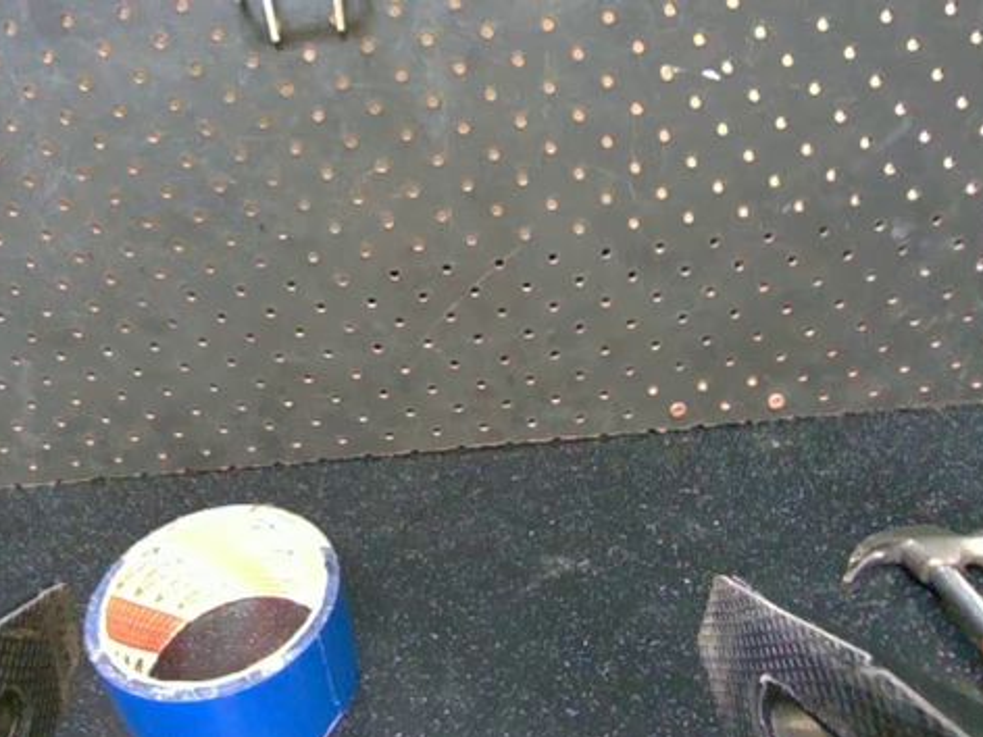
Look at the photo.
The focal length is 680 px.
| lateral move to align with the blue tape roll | Left 41mm |
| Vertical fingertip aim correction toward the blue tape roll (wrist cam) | Down |
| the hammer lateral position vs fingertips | Right 205mm |
